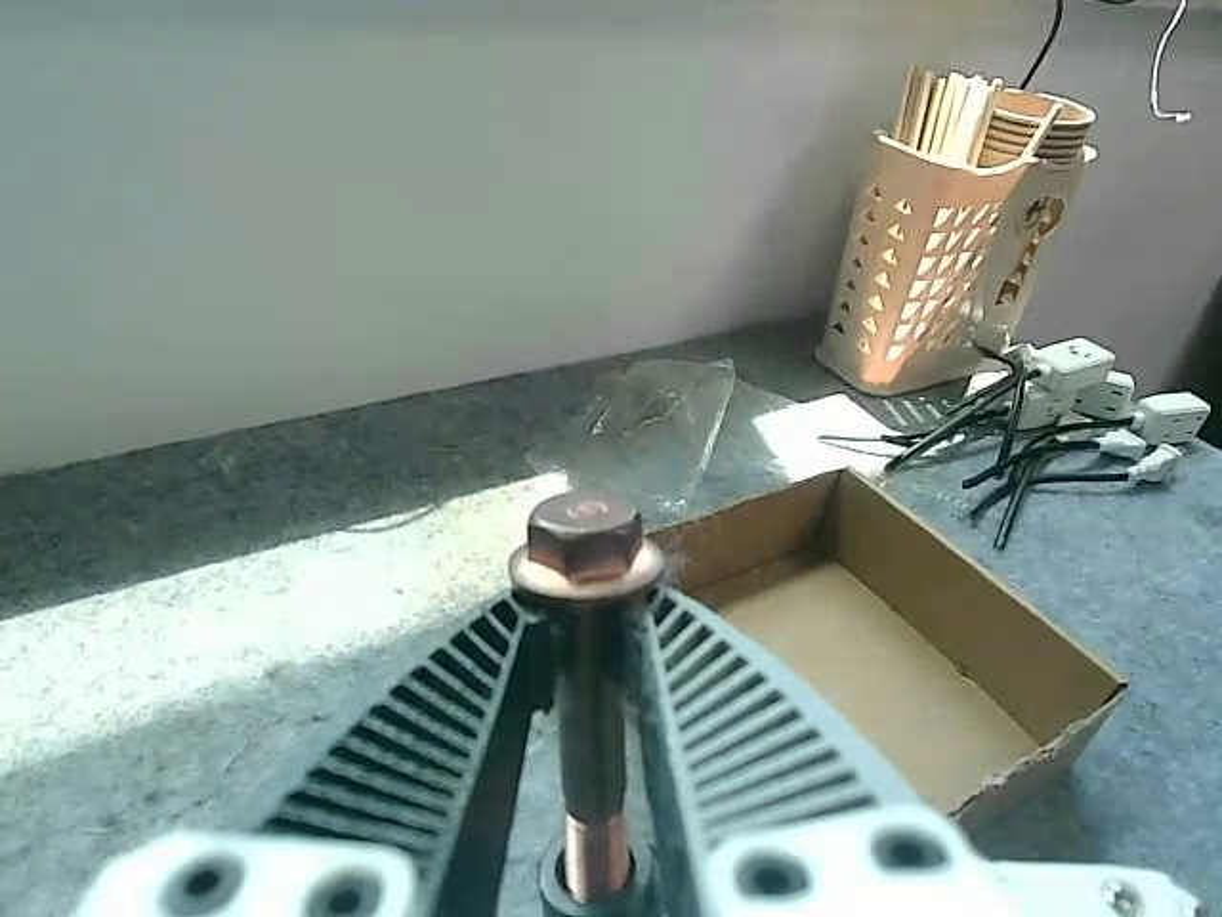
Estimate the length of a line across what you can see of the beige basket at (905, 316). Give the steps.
Real size ~ 15.4 cm
Edges: (895, 394), (945, 165)
Size in the image = sqrt((945 - 895)**2 + (394 - 165)**2) = 234 px
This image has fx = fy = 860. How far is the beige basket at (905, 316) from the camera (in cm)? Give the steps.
Depth = focal length * real size / size in the image = 860 * 15.4 / 234 = 56.6 cm
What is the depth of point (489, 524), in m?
0.436
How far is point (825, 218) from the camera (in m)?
0.635
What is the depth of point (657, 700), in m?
0.099
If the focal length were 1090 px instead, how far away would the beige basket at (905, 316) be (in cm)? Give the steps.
Depth = focal length * real size / size in the image = 1090 * 15.4 / 234 = 71.7 cm
